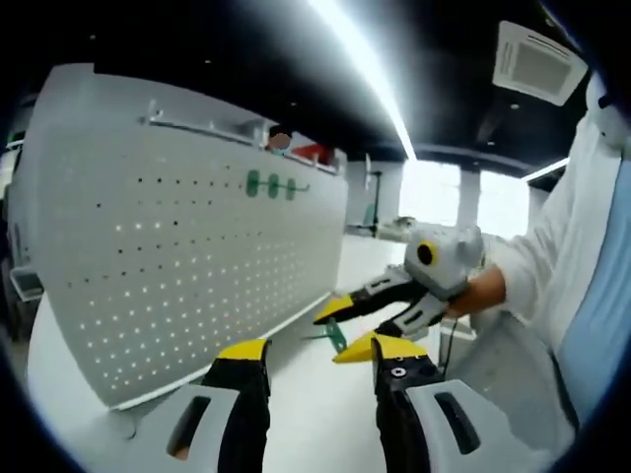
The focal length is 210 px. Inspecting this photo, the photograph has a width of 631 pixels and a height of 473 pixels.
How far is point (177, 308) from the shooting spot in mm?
229

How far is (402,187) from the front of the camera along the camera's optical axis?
485.8 centimetres

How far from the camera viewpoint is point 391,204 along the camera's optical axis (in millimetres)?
5006

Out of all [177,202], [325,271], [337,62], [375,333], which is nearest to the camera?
[375,333]

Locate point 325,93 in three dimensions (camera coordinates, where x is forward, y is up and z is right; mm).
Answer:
(2731, 2353, 113)

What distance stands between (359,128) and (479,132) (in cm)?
257.6

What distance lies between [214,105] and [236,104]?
0.43 metres

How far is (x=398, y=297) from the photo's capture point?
0.765 ft

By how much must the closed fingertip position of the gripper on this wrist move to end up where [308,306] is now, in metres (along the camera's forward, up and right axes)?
(0.440, -0.133, -0.027)

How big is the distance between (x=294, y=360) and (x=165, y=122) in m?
2.29

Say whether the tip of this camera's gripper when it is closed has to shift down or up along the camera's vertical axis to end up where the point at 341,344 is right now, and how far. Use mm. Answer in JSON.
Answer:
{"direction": "down", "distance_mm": 50}

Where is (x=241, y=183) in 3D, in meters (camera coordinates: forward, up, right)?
(0.297, 0.088, -0.119)

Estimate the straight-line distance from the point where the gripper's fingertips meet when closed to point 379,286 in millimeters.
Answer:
133

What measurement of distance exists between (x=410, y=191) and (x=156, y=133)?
537.0cm

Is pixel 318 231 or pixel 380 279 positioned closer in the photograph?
pixel 380 279

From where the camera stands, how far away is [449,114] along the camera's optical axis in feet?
8.55

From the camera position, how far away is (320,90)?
2649 mm

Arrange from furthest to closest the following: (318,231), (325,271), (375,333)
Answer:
1. (325,271)
2. (318,231)
3. (375,333)

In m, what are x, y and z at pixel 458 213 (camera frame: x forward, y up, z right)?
(4.368, 0.696, 3.506)

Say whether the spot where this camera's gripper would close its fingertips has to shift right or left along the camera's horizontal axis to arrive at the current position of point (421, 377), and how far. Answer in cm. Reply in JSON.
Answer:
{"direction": "right", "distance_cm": 4.2}

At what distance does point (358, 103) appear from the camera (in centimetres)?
298.9

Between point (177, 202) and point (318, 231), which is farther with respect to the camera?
point (318, 231)

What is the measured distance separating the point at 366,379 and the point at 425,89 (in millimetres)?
3373

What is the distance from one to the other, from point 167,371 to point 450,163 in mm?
5813

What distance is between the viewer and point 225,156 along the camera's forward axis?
258 millimetres

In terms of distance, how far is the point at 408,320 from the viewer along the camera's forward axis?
7.31 inches

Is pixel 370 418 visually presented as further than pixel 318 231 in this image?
No
